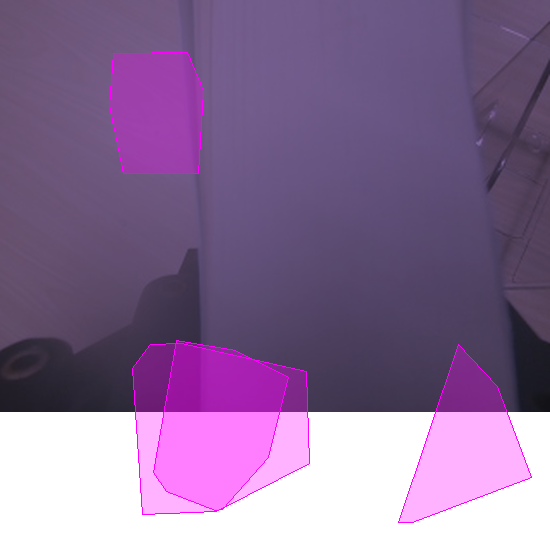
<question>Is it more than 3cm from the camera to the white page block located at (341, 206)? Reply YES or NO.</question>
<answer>YES</answer>
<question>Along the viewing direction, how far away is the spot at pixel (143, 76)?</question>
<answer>34.6cm</answer>
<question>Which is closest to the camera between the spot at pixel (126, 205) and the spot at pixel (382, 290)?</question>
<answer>the spot at pixel (382, 290)</answer>
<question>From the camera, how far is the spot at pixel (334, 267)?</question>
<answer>6.6cm</answer>
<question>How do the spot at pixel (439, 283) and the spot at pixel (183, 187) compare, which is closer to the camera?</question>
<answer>the spot at pixel (439, 283)</answer>
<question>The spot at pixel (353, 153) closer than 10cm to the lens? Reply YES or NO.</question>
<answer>YES</answer>
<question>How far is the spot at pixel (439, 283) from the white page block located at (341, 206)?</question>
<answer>2.2cm</answer>
